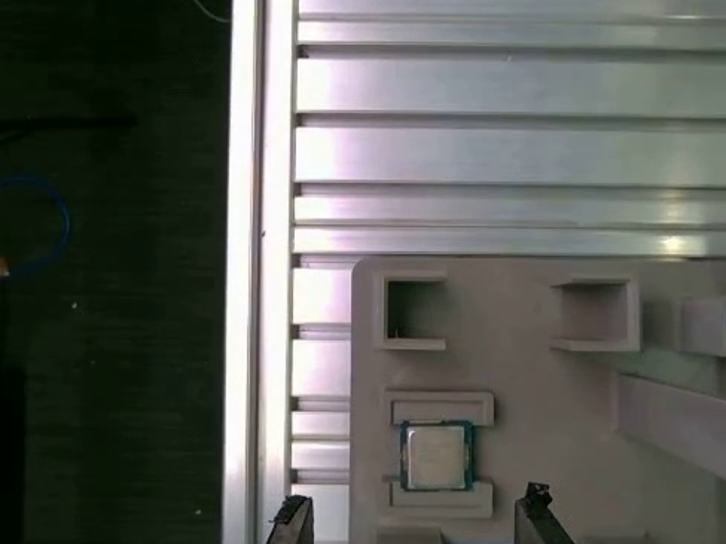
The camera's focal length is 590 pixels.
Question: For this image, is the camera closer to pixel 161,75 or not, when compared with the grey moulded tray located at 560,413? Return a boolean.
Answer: false

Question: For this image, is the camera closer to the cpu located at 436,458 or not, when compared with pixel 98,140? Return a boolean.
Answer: true

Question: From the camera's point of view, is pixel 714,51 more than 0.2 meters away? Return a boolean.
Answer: true

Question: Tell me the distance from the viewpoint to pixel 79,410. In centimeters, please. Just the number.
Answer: 119.2

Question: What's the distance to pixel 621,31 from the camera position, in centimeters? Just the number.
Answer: 33.5

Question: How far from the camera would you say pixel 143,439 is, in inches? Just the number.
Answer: 46.6

